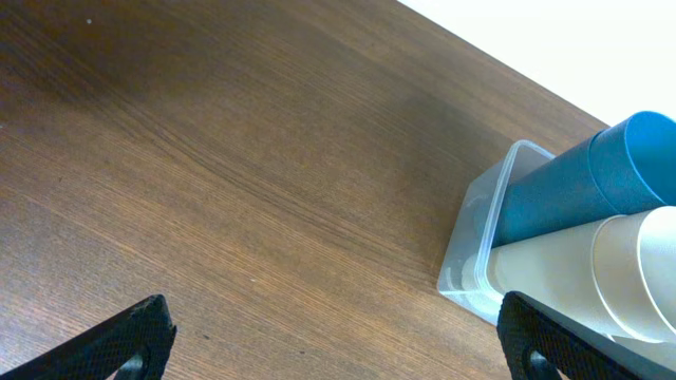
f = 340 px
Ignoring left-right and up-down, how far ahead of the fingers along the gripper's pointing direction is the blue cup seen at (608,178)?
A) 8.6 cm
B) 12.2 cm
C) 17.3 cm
C) 17.3 cm
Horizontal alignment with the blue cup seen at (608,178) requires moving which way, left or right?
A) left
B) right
B) right
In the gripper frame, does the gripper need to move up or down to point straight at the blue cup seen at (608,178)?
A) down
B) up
A) down
